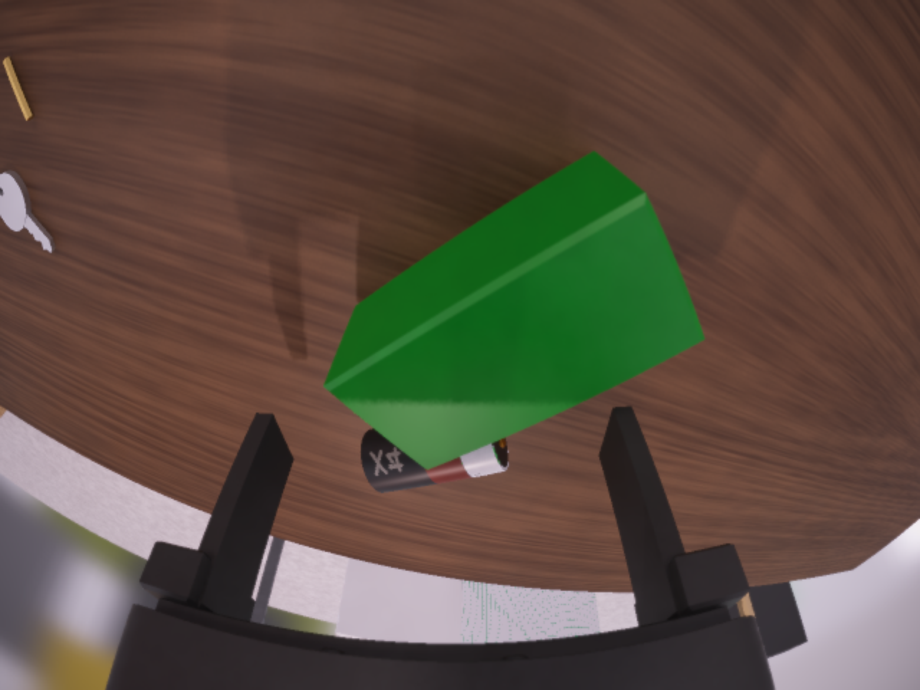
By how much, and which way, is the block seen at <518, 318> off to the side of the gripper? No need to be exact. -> 0.02 m to the right
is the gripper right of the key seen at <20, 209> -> yes
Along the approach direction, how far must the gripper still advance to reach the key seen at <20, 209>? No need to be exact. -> 0.02 m
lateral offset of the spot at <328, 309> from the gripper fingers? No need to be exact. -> 0.04 m to the left
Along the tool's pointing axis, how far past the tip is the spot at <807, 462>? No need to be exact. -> 0.02 m
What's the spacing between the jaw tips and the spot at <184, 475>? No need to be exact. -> 0.18 m
